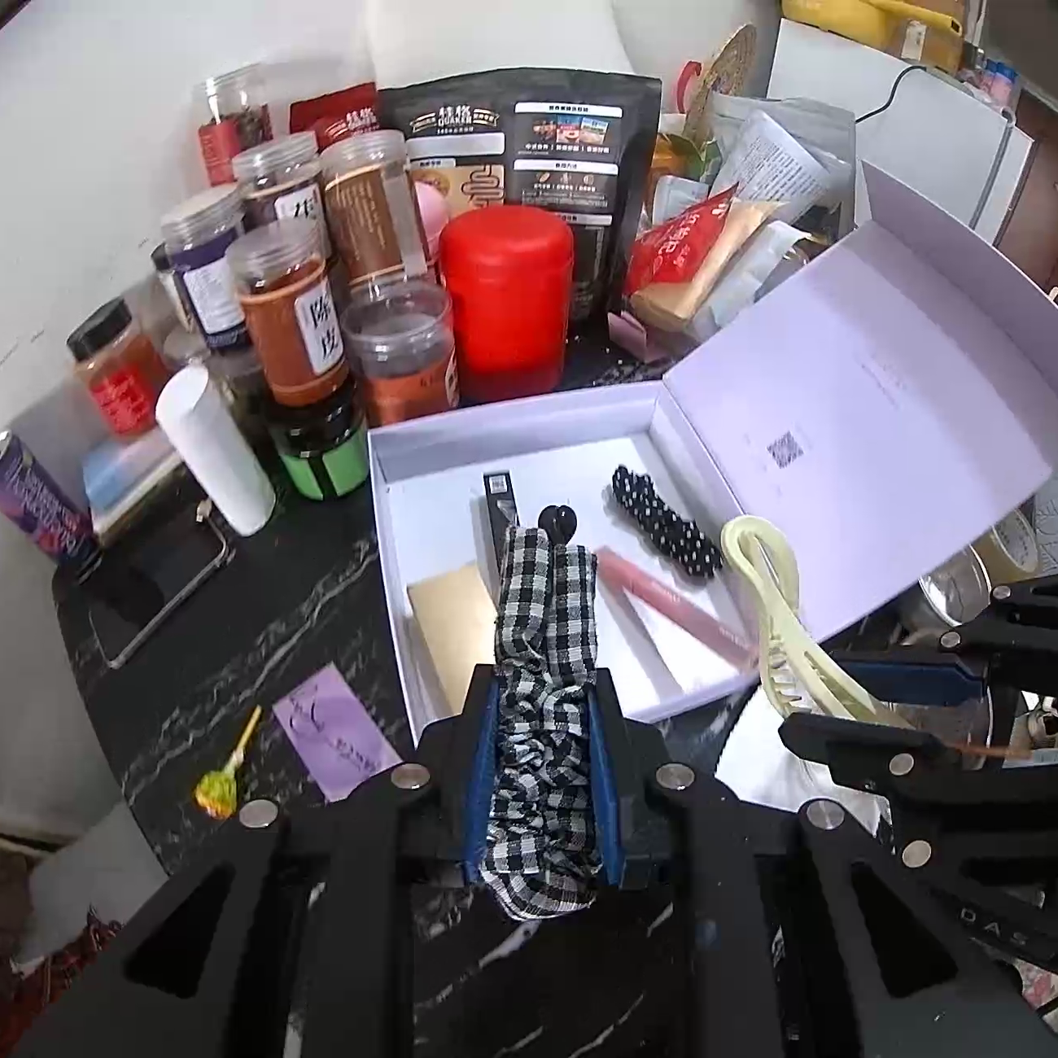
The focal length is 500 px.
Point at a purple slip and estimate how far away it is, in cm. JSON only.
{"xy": [332, 733], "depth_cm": 25.8}
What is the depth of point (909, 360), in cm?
22.4
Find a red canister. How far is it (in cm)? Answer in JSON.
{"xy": [509, 294], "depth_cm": 31.7}
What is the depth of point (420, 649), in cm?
28.7
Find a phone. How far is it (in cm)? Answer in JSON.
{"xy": [157, 587], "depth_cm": 30.8}
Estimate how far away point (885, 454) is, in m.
0.231
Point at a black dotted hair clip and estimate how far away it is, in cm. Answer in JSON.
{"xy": [667, 522], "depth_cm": 32.6}
